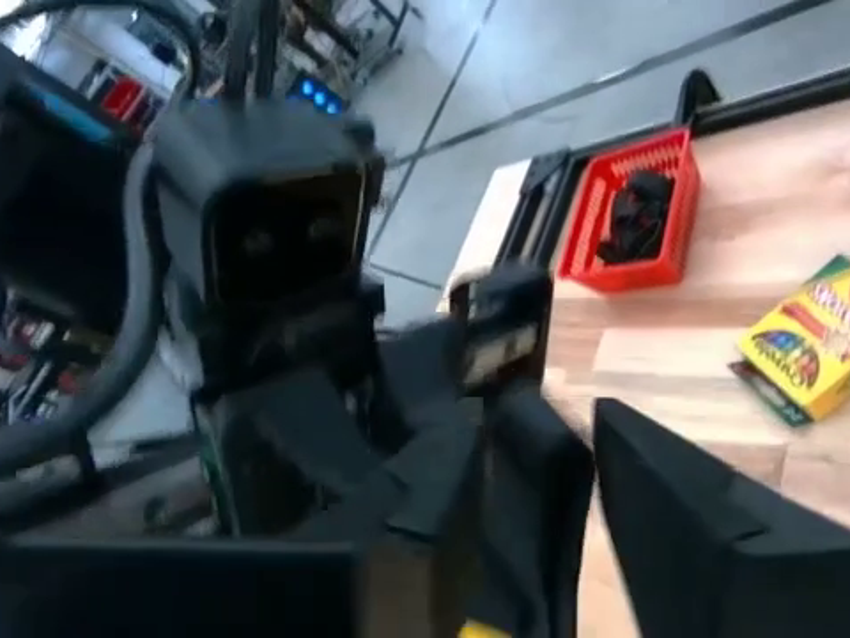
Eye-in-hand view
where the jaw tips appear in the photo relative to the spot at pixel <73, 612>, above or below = above
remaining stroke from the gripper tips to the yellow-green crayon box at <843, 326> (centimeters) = 26.1
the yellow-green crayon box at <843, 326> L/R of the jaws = right
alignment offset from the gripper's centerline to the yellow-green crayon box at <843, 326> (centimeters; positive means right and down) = (22.9, 8.1)
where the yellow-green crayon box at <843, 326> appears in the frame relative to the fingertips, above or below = above
